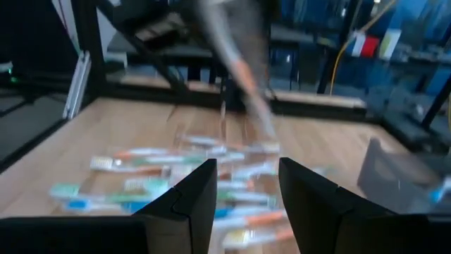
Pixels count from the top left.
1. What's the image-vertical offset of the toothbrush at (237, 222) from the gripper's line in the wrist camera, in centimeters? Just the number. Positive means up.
-16.1
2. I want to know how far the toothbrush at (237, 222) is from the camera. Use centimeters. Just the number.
29.0
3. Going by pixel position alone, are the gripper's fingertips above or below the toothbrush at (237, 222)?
above
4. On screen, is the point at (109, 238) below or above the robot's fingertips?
below
